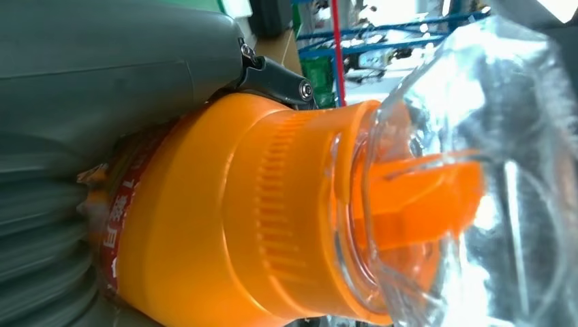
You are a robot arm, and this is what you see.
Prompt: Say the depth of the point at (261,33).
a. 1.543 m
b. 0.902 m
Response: b

